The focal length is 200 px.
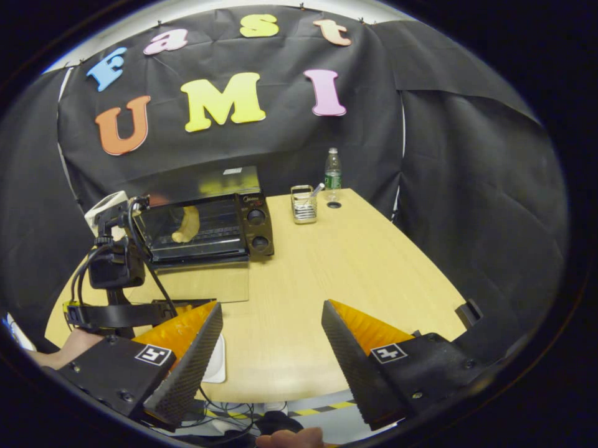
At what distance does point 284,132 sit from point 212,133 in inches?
12.32

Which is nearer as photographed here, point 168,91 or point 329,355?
point 329,355

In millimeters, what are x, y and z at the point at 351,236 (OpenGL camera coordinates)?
(153, -41, -561)

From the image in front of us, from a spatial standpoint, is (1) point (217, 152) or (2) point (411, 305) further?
(1) point (217, 152)

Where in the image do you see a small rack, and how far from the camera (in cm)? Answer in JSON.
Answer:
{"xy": [303, 204], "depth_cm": 62.5}

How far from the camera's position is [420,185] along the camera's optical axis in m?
0.873

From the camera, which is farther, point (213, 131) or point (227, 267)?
point (213, 131)

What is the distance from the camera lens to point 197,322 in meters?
0.102

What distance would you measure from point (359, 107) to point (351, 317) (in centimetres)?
102.3

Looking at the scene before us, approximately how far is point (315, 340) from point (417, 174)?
981 millimetres

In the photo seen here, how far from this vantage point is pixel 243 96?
0.668 meters

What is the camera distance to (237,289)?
396 mm

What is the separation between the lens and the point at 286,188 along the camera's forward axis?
3.023 feet

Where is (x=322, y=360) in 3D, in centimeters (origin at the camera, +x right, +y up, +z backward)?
(5.0, -25.3, -25.4)

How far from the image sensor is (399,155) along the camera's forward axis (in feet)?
3.192

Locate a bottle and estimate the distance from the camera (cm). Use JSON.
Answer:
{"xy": [331, 169], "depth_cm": 72.4}

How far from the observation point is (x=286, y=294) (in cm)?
38.8

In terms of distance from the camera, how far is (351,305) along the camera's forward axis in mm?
359

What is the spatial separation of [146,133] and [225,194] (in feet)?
2.247
